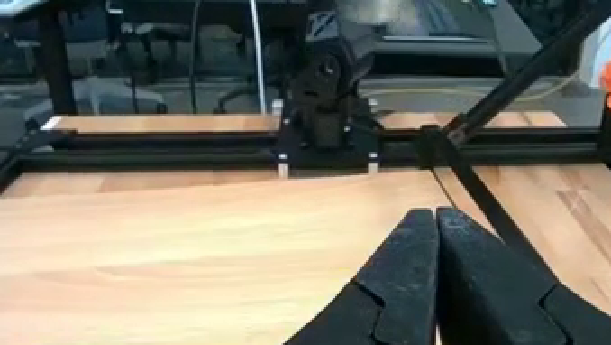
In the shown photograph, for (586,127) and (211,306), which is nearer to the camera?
(211,306)

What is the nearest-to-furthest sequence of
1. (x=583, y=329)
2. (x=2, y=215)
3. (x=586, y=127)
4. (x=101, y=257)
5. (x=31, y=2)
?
(x=583, y=329), (x=101, y=257), (x=2, y=215), (x=586, y=127), (x=31, y=2)

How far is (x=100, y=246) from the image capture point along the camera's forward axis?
319 millimetres

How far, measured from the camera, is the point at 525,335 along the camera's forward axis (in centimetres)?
6.1

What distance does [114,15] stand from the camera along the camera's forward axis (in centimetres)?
113.0

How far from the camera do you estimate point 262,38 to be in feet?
3.524

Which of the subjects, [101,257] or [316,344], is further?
[101,257]

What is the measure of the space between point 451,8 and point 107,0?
69.2 cm

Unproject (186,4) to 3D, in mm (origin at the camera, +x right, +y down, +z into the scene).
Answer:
(-210, -300, 1049)

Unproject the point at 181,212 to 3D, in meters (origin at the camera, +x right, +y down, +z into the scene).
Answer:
(-0.071, 0.022, 0.348)

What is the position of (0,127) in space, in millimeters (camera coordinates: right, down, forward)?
(-1561, -238, 3151)

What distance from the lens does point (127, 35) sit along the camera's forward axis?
1166 millimetres

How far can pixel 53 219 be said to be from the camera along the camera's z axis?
34.4cm

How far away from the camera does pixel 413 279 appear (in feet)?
0.248

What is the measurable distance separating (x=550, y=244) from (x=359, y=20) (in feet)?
1.035

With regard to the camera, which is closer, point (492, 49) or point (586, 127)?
point (586, 127)

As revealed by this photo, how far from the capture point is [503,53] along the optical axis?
0.991 m

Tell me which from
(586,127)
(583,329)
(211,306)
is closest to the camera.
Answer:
(583,329)

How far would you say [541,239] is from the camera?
22.64 inches

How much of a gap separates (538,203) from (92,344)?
518mm

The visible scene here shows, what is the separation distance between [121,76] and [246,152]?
112.53 inches

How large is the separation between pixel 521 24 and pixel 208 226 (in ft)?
3.346

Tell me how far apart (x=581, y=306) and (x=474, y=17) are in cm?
120.0
